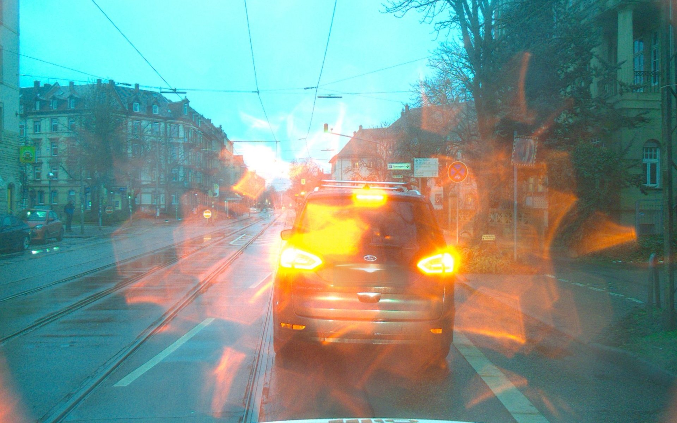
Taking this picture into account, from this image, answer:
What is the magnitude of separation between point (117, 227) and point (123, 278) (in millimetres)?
34416

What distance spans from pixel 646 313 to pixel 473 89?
9596mm

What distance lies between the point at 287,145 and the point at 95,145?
2042 centimetres

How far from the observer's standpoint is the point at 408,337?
5.15 m

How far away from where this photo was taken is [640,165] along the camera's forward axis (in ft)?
71.5

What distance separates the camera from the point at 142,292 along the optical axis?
1041 cm

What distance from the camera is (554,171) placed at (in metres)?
17.2

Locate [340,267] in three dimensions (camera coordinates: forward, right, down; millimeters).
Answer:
(5217, -35, 515)

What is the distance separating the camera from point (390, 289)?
512cm

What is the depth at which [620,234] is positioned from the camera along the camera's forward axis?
2045 centimetres

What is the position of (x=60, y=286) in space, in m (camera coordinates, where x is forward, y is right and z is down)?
(11.30, -5.64, 1.47)

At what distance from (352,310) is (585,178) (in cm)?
1324

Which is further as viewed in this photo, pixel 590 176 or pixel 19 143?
pixel 19 143

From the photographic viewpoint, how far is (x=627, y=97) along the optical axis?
21.8 meters

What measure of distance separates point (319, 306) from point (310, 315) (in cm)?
12

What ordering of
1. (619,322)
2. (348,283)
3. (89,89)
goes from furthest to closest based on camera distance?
(89,89)
(619,322)
(348,283)

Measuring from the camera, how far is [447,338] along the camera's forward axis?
203 inches

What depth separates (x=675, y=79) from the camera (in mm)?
6570

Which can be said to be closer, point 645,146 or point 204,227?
point 645,146

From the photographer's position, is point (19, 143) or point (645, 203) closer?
point (645, 203)

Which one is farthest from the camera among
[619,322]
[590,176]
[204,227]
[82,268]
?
[204,227]

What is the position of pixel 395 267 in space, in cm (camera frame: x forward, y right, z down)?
(518, 47, 52)

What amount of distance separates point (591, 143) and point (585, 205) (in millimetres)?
5020
